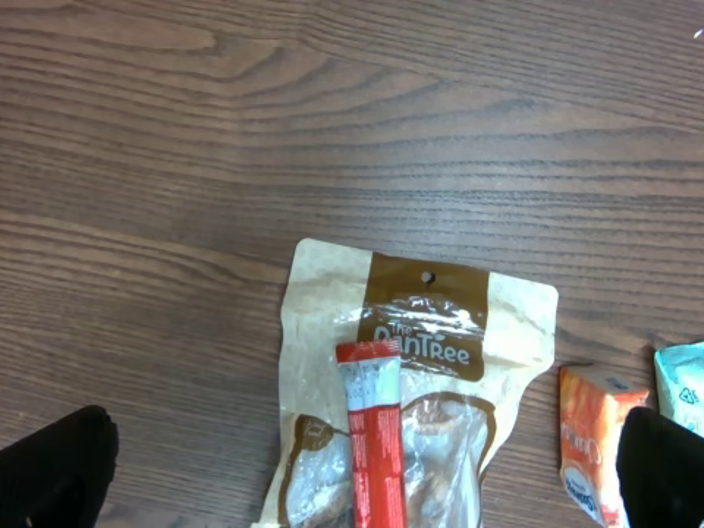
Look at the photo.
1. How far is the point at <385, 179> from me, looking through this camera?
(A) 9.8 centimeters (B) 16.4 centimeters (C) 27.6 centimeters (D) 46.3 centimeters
(C)
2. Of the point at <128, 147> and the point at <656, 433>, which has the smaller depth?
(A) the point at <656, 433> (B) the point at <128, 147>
(A)
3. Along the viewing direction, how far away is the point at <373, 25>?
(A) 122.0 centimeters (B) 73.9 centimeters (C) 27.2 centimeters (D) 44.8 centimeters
(C)
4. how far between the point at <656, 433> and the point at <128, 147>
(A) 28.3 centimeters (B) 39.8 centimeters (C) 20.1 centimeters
(A)
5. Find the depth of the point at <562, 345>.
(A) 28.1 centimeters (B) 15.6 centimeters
(A)
